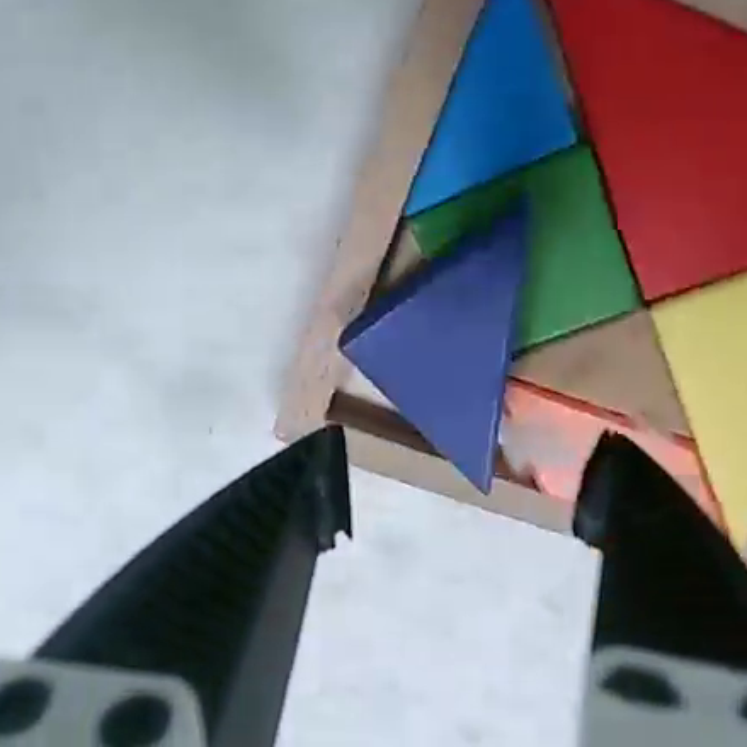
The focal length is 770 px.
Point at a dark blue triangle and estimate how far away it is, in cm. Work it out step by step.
Location: (451, 347)
Endpoints: (355, 321), (511, 346)
Apparent size = sqrt((511 - 355)**2 + (346 - 321)**2) = 158 px
Real size ~ 3.5 cm
Depth = focal length * real size / apparent size = 770 * 3.5 / 158 = 17.1 cm
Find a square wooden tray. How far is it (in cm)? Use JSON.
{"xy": [383, 201], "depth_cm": 16.2}
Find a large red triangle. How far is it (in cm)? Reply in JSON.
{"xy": [713, 136], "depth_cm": 15.6}
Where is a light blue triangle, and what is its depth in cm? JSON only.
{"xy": [502, 102], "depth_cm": 15.2}
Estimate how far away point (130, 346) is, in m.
0.18
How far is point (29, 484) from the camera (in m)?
0.20
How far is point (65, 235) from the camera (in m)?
0.17
